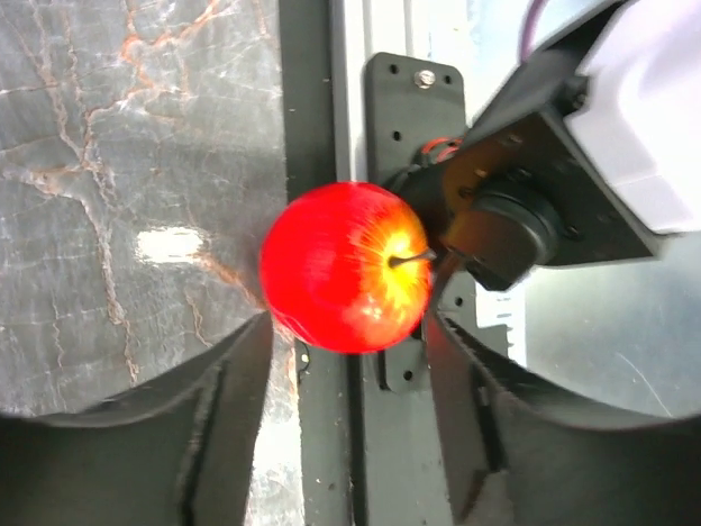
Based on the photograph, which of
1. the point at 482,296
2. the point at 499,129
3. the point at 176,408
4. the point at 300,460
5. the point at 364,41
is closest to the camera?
the point at 176,408

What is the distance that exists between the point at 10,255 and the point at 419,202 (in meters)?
0.18

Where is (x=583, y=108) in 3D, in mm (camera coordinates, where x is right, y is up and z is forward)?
(64, 42, 119)

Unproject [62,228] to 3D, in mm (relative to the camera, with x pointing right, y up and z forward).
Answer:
(-126, 15, 192)

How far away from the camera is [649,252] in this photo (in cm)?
13.5

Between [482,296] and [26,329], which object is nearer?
[26,329]

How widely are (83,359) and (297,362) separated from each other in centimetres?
10.1

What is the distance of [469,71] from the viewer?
0.29 metres

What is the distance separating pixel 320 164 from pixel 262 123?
0.141 feet

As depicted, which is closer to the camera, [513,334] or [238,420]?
[238,420]

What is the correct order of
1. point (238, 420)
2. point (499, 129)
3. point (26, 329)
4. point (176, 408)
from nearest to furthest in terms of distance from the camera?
point (176, 408) → point (238, 420) → point (499, 129) → point (26, 329)

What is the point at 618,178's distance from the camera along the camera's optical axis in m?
0.12

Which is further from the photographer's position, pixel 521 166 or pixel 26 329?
pixel 26 329

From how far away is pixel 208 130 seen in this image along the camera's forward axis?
0.22 metres

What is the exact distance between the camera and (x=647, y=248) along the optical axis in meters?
0.14

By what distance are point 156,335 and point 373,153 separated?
151mm

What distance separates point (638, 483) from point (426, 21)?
0.974ft

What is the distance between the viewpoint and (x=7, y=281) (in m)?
0.18

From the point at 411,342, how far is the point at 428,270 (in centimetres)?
6.8

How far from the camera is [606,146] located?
0.392 feet

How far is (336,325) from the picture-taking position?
18.7 cm

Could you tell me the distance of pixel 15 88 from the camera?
0.19 metres

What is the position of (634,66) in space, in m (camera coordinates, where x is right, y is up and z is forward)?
(0.071, 0.049, 0.109)
